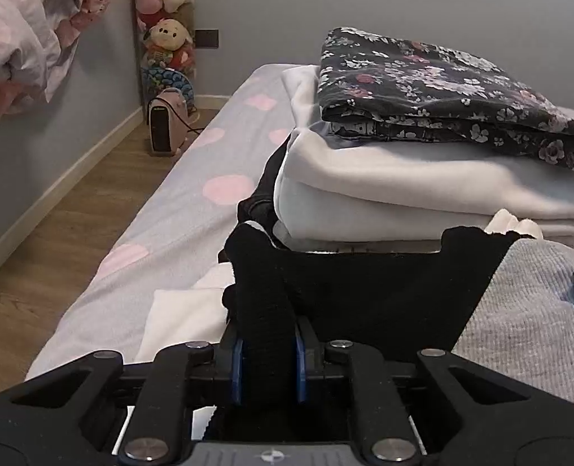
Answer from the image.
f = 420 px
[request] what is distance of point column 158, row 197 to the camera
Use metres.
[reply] 0.560 metres.
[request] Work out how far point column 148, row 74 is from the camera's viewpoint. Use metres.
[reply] 1.789 metres.
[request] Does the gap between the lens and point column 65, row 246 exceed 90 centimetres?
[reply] Yes.
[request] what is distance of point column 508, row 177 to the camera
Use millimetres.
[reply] 301 millimetres.
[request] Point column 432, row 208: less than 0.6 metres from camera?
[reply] Yes.
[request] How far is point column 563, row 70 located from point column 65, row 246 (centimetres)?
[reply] 222.3 centimetres.
